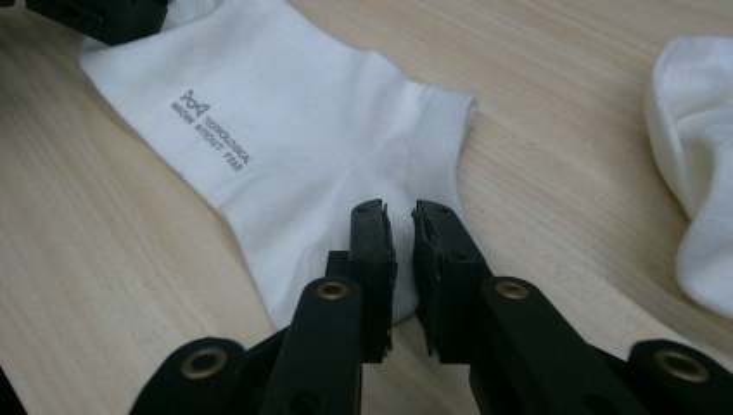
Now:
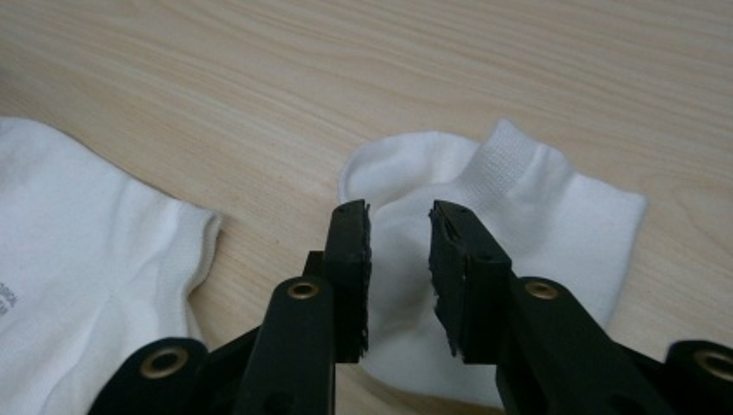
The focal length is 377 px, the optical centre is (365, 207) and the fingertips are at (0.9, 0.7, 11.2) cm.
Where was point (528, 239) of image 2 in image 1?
out of view
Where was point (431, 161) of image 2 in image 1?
out of view
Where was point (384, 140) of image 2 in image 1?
[697, 39]
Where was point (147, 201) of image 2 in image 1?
[390, 76]
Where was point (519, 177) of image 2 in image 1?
out of view
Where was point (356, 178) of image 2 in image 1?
[671, 75]
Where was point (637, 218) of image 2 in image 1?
out of view
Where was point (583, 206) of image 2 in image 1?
out of view
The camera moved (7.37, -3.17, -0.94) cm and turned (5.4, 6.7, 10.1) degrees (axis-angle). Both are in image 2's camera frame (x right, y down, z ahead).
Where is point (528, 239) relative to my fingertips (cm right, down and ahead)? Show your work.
Same point in image 1: out of view, so can't triangulate
Depth by eye: about 12.1 cm
Right of the camera = (x - centre x) * depth / focal length = (528 - 365) * 12.1 / 377 = 5.2 cm
Down from the camera = (y - centre y) * depth / focal length = (239 - 207) * 12.1 / 377 = 1.0 cm
From the fingertips = (right, down, depth) - fingertips = (5.2, 1.0, 12.1) - (0.9, 0.7, 11.2) = (4.3, 0.3, 0.9) cm
Between the fingers? maybe
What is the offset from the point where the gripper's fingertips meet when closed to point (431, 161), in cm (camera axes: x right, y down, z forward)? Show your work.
Same point in image 1: out of view, so can't triangulate
Depth by eye: about 14.5 cm
Right of the camera = (x - centre x) * depth / focal length = (431 - 365) * 14.5 / 377 = 2.5 cm
Down from the camera = (y - centre y) * depth / focal length = (161 - 207) * 14.5 / 377 = -1.8 cm
From the fingertips = (right, down, depth) - fingertips = (2.5, -1.8, 14.5) - (0.9, 0.7, 11.2) = (1.6, -2.5, 3.3) cm
Between the fingers? no
